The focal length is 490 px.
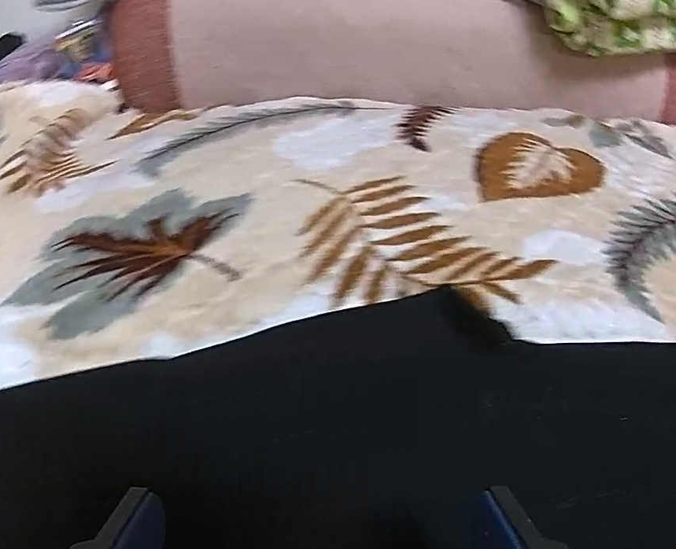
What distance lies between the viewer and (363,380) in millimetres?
186

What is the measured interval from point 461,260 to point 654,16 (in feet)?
1.430

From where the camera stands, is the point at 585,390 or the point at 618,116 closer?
the point at 585,390

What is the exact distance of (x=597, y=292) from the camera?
0.880 feet

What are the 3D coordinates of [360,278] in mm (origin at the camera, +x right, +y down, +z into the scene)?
(13, 2, 276)

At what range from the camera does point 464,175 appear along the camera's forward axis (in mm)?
371

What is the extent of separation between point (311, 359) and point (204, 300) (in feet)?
0.313

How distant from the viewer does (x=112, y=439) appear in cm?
15.7

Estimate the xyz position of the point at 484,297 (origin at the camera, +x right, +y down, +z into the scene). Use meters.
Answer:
(0.081, 0.011, 0.260)

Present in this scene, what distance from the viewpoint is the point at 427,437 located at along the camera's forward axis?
16.8cm

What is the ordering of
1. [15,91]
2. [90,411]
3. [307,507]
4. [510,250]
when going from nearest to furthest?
[307,507], [90,411], [510,250], [15,91]

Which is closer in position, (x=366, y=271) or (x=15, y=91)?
(x=366, y=271)

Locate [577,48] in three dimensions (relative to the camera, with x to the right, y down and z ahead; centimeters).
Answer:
(27.1, -27.2, 46.8)

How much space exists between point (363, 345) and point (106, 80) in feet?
1.806

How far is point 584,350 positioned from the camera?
21.2 centimetres

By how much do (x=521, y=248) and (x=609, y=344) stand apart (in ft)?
0.318

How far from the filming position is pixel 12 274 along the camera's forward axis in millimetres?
274

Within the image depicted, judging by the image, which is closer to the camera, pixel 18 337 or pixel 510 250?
pixel 18 337

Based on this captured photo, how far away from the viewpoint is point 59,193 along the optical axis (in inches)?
14.49

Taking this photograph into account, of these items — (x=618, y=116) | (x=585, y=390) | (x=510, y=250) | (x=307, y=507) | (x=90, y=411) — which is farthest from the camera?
(x=618, y=116)

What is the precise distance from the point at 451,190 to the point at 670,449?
23.8cm

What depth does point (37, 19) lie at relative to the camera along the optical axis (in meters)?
0.698

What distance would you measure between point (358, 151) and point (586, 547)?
33.6 cm
